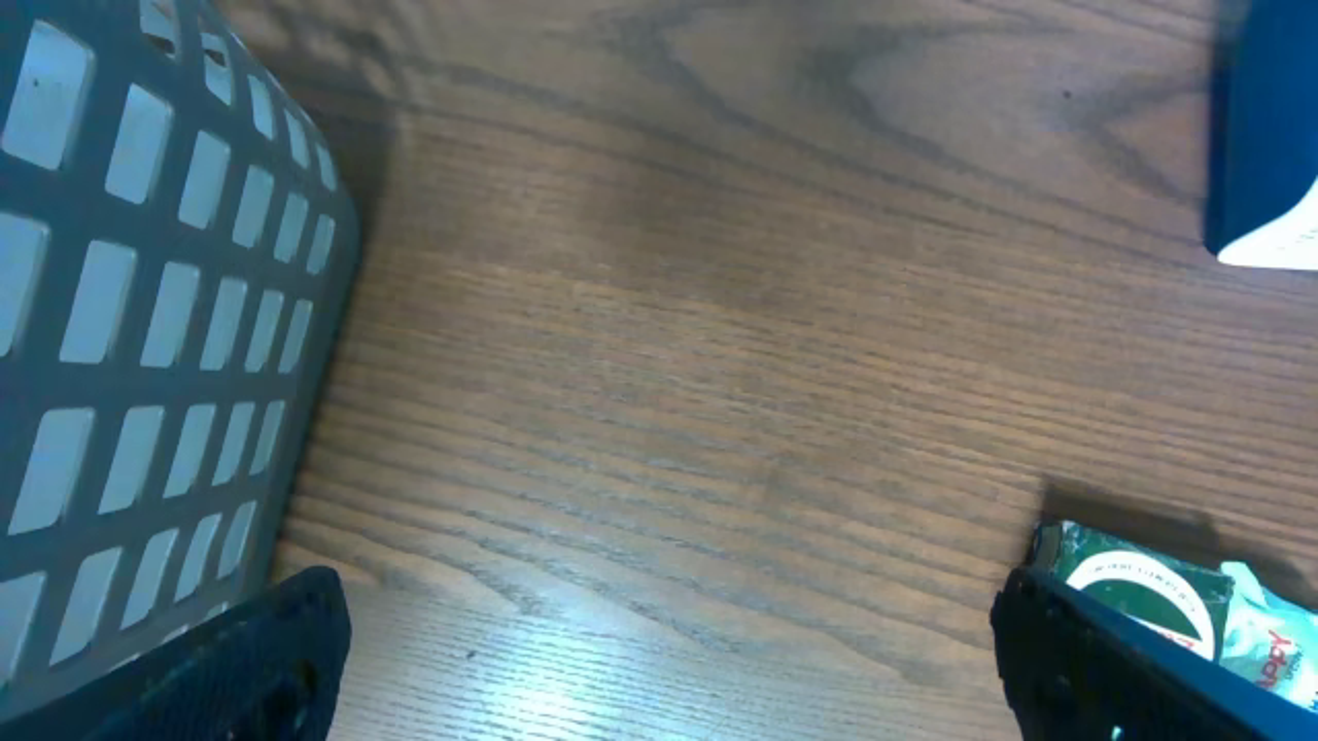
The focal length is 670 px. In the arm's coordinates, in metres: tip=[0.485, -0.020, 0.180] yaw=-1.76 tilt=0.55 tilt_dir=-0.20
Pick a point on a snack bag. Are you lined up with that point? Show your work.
Snack bag: pixel (1269, 641)
Spot straight below the gripper: (657, 493)
Error right in the image: about 0.225 m
Error up in the image: about -0.048 m
Image right, in the arm's axes = (cos(yaw), sin(yaw)) = (cos(-1.76), sin(-1.76)) = (-0.188, -0.982)
Image up, in the arm's axes = (-sin(yaw), cos(yaw)) = (0.982, -0.188)
Move = error right * image right + error up * image up = 0.225 * (-0.188, -0.982) + (-0.048) * (0.982, -0.188) = (-0.089, -0.212) m
Goal = tip + move = (0.485, -0.020) + (-0.089, -0.212) = (0.396, -0.232) m
Length of the move = sqrt((-0.089)^2 + (-0.212)^2) = 0.230 m
Lined up (within 0.02 m)? 0.230 >= 0.02, so no
